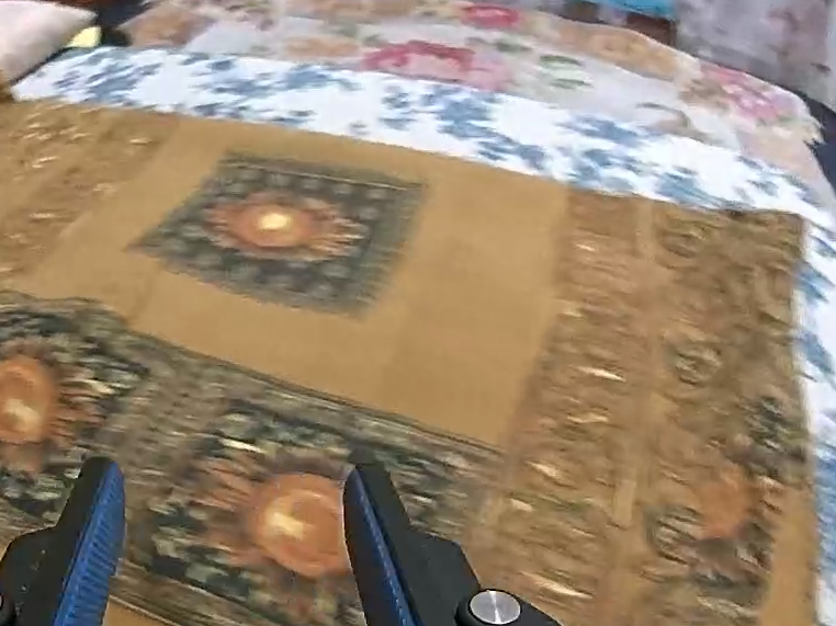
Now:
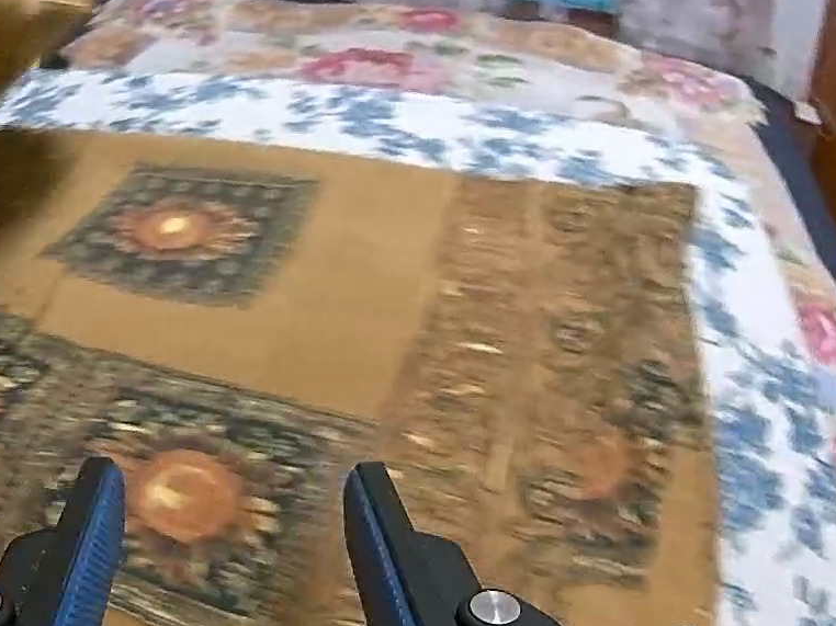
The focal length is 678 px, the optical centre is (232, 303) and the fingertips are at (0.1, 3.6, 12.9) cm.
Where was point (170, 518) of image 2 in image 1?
[292, 548]
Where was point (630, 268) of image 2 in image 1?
[746, 299]
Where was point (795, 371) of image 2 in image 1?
out of view
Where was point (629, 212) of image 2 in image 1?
[738, 239]
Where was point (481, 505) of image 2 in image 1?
[608, 541]
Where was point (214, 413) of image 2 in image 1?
[334, 433]
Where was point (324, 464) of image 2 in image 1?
[454, 494]
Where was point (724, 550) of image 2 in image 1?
[822, 591]
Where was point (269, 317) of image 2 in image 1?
[383, 329]
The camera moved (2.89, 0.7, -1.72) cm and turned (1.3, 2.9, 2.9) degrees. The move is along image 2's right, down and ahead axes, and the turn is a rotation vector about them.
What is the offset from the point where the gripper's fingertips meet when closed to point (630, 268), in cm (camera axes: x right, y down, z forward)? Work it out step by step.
Same point in image 1: (746, 299)
Lens distortion: too large to triangulate
Depth by eye ≈ 22.8 cm
Right of the camera ≈ 15.3 cm
Down from the camera ≈ -1.4 cm
From the fingertips = (right, down, depth) − fingertips = (15.3, -1.4, 22.8) − (0.1, 3.6, 12.9) = (15.2, -5.0, 9.9) cm
Between the fingers? no
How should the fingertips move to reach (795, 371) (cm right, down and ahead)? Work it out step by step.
Same point in image 1: out of view, so can't triangulate
Depth by eye ≈ 20.8 cm
Right of the camera ≈ 23.5 cm
Down from the camera ≈ 2.8 cm
From the fingertips = (right, down, depth) − fingertips = (23.5, 2.8, 20.8) − (0.1, 3.6, 12.9) = (23.4, -0.8, 7.9) cm
Between the fingers? no
